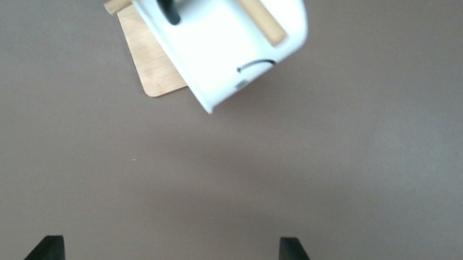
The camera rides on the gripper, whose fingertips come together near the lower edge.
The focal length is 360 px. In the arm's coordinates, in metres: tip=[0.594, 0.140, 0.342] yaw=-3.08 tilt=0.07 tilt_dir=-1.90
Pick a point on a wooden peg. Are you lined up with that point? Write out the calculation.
Wooden peg: pixel (246, 0)
Spot straight below the gripper: (181, 159)
Gap right in the picture ~ 0.041 m
Gap up in the picture ~ 0.123 m
Picture right, in the arm's axes = (cos(yaw), sin(yaw)) = (cos(-3.08), sin(-3.08)) = (-0.998, -0.062)
Picture up, in the arm's axes = (-sin(yaw), cos(yaw)) = (0.062, -0.998)
Move = gap right * picture right + gap up * picture up = 0.041 * (-0.998, -0.062) + 0.123 * (0.062, -0.998) = (-0.033, -0.125) m
Target = tip + move = (0.594, 0.140) + (-0.033, -0.125) = (0.561, 0.015) m
Distance to move = sqrt((-0.033)**2 + (-0.125)**2) = 0.129 m
Lined up (within 0.02 m)? 0.129 >= 0.02, so no
